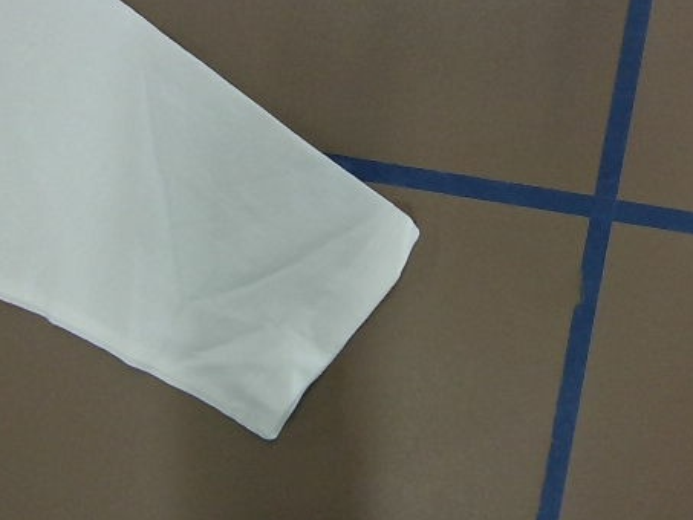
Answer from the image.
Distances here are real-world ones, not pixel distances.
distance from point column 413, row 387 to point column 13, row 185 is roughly 21.7 cm
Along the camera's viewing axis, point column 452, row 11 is 32.0 cm out.
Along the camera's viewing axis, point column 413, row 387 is 34.1 cm out.
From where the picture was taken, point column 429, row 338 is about 33.8 cm away.
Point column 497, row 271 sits 33.1 cm from the camera.
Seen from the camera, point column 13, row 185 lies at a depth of 34.5 cm.
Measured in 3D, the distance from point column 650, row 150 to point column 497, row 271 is 8.9 cm.
